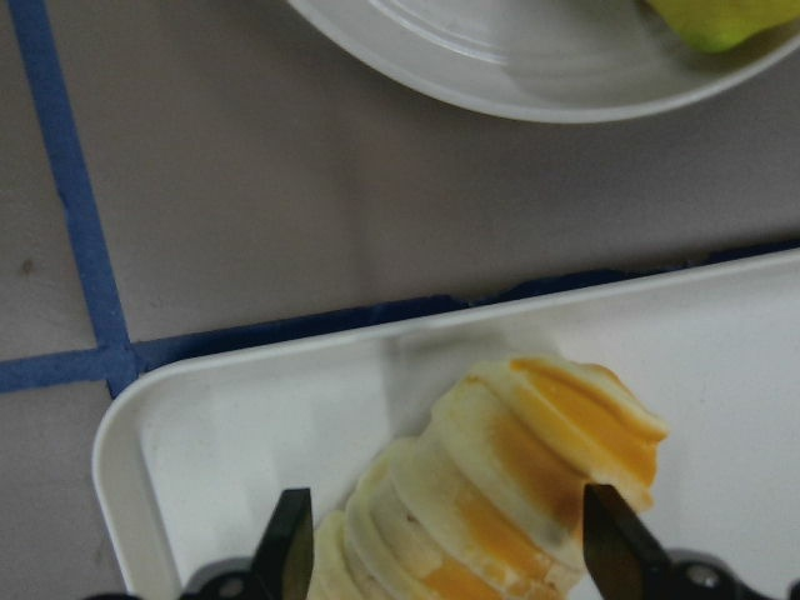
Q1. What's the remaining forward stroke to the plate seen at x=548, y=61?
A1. 0.5 in

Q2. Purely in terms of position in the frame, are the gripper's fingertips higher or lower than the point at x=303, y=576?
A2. higher

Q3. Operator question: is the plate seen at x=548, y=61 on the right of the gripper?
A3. yes

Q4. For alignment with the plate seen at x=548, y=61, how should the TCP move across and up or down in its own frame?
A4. right: 1.1 in, up: 4.9 in

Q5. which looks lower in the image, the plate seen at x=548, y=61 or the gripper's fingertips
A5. the gripper's fingertips

